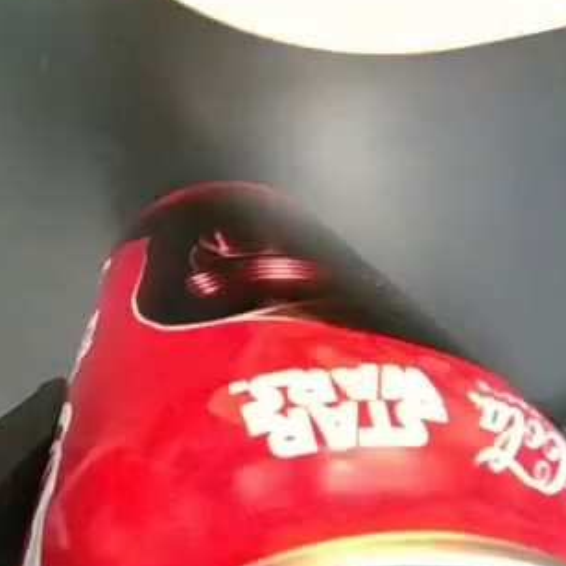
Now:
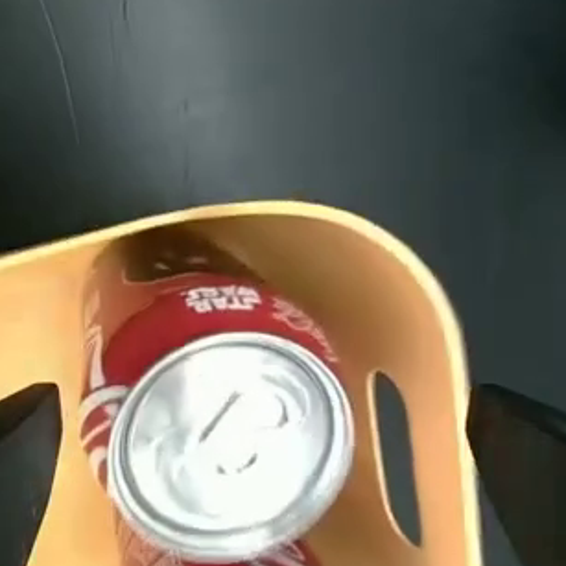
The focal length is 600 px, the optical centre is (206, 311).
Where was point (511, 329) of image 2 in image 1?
out of view
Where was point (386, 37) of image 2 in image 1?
out of view
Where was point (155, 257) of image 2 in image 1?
moved
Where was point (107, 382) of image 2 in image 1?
moved
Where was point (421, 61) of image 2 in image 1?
out of view
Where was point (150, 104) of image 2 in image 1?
out of view
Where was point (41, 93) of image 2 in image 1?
out of view
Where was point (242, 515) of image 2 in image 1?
out of view
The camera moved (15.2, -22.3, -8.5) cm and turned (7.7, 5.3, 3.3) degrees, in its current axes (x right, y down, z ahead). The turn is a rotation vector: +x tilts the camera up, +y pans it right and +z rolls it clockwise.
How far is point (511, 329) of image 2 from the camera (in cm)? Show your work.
In image 1: out of view, so can't triangulate
Depth by eye ≈ 28.2 cm
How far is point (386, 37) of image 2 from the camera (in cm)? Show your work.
In image 1: out of view, so can't triangulate
Depth by eye ≈ 23.5 cm
